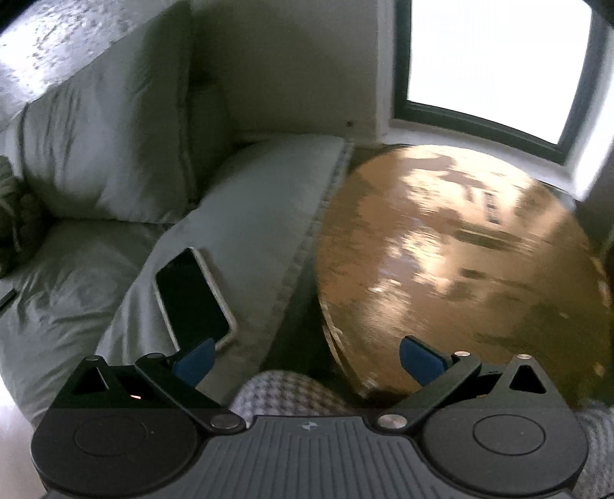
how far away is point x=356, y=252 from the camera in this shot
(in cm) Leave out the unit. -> 28.1
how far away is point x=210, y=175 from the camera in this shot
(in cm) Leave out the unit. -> 53.5
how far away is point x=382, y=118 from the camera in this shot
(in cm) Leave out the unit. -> 51.5
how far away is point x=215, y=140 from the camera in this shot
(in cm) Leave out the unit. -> 55.1
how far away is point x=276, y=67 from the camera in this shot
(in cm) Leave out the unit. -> 46.3
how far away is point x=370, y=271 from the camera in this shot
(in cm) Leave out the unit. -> 27.0
